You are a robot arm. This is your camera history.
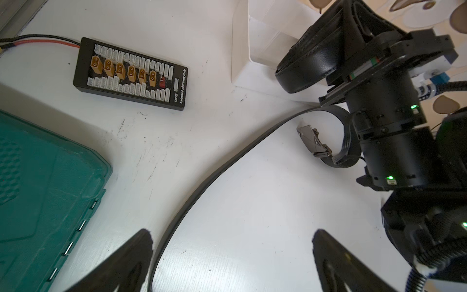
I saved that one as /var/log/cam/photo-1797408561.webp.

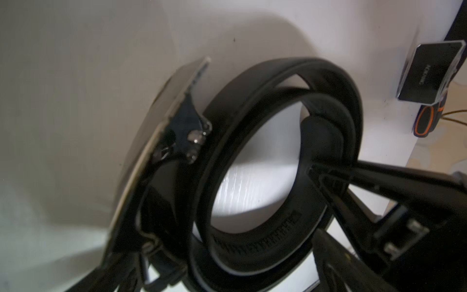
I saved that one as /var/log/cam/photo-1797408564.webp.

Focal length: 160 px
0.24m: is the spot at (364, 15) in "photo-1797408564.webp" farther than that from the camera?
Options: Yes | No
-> No
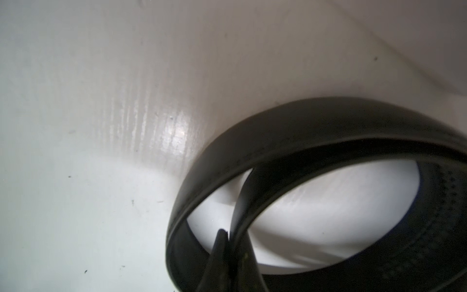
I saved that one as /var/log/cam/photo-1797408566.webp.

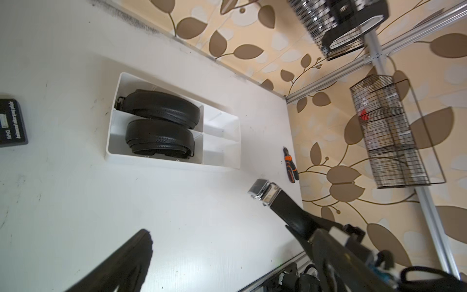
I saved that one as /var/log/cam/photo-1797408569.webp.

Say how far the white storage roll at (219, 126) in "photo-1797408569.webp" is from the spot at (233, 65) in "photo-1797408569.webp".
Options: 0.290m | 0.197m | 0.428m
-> 0.290m
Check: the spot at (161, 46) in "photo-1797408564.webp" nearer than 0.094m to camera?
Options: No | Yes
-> Yes
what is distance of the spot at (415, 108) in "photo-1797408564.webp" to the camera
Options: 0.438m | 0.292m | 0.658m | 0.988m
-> 0.292m
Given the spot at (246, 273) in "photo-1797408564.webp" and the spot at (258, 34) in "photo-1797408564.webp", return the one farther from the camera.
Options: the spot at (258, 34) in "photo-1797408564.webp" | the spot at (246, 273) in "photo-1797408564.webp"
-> the spot at (246, 273) in "photo-1797408564.webp"
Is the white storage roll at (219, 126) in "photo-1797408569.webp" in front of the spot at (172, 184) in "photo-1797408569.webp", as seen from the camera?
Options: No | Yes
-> No
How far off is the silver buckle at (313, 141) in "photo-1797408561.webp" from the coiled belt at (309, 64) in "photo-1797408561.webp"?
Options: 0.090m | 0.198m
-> 0.198m
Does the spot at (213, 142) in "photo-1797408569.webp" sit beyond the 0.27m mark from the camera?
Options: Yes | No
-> Yes
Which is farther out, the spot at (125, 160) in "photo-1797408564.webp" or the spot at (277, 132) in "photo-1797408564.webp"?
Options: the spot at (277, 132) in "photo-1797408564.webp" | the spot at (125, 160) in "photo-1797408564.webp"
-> the spot at (277, 132) in "photo-1797408564.webp"
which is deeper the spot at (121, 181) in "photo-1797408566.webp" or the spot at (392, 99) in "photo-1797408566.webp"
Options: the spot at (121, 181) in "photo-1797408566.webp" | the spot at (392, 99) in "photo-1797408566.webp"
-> the spot at (121, 181) in "photo-1797408566.webp"
